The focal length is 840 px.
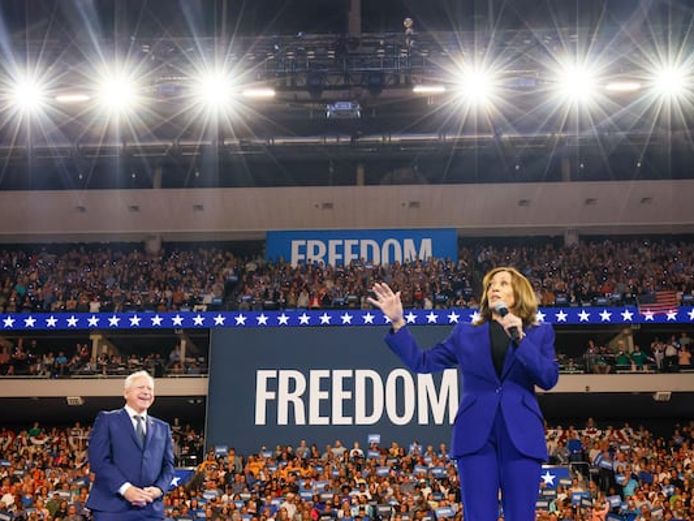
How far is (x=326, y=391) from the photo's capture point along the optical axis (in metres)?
21.4

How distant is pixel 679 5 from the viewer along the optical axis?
18983 mm

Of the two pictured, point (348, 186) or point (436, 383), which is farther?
point (348, 186)

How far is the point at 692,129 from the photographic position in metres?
23.9

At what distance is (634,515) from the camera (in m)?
14.9

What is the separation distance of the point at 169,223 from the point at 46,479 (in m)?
11.5

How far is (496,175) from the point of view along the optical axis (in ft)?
88.2

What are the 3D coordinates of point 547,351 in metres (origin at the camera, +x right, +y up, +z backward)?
(0.88, -0.40, -3.67)

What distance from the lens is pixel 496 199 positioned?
27.1m

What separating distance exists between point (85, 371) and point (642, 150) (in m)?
17.3

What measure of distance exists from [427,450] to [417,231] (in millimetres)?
9746

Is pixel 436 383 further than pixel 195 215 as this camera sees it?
No

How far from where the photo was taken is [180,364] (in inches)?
904

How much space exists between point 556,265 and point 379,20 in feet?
30.9

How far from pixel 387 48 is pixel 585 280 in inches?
360

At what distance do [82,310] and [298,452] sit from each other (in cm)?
779

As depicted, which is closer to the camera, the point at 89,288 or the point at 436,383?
the point at 436,383

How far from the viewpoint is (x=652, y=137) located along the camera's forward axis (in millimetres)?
24642

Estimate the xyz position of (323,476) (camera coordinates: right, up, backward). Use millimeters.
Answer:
(-497, -4576, -17786)

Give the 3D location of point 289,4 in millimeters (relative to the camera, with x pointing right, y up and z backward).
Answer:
(-1442, 6440, -21091)

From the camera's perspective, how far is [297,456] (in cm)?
1928
